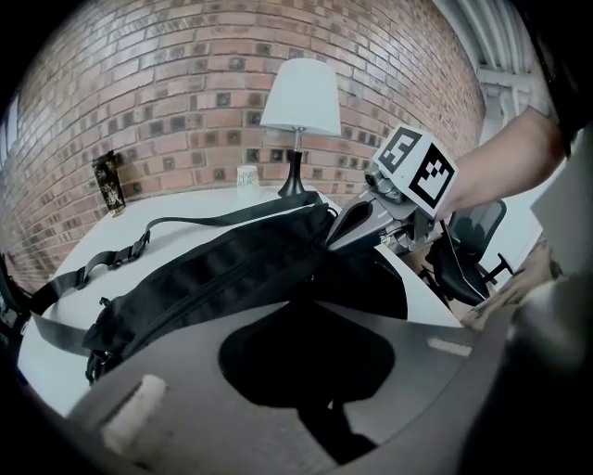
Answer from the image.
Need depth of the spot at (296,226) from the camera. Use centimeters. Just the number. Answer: 21.2
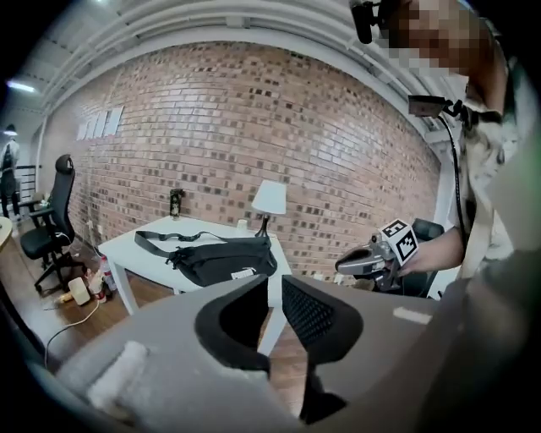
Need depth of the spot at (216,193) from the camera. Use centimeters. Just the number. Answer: 83.9
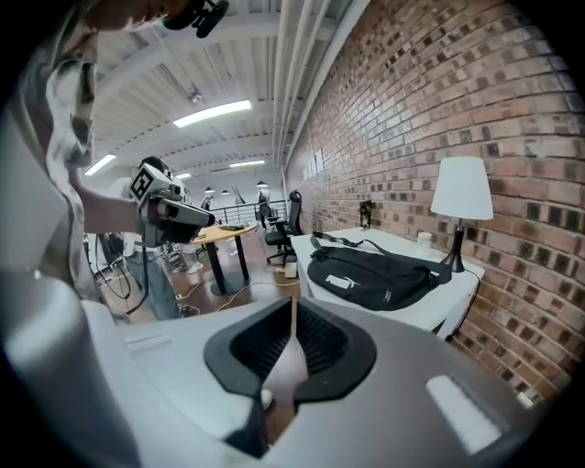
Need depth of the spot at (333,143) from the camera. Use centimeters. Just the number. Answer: 127.4
